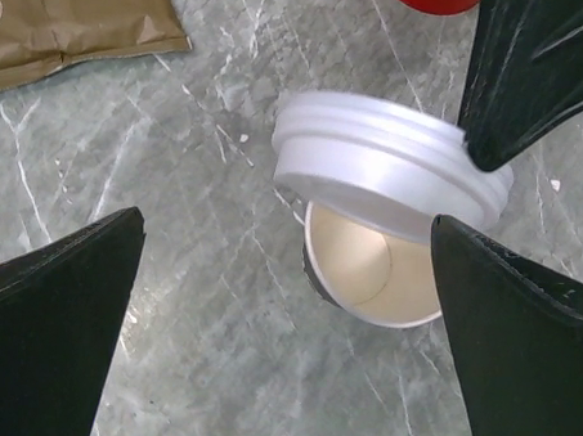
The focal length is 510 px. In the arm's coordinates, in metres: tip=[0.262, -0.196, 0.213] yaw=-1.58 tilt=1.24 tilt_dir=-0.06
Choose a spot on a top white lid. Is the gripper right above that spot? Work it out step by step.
Top white lid: at (379, 161)
Spot straight below the gripper: (254, 294)
Offset right in the picture ≈ 0.028 m
Offset up in the picture ≈ 0.019 m
Picture right, in the arm's axes = (cos(yaw), sin(yaw)) = (cos(-1.58), sin(-1.58)) = (-0.009, -1.000)
Picture up, in the arm's axes = (-sin(yaw), cos(yaw)) = (1.000, -0.009)
Move = offset right * picture right + offset up * picture up = 0.028 * (-0.009, -1.000) + 0.019 * (1.000, -0.009) = (0.019, -0.028) m
Goal = tip + move = (0.262, -0.196) + (0.019, -0.028) = (0.281, -0.224) m
Length of the move = sqrt(0.019^2 + (-0.028)^2) = 0.034 m
Lined up (within 0.02 m)? 0.034 >= 0.02, so no
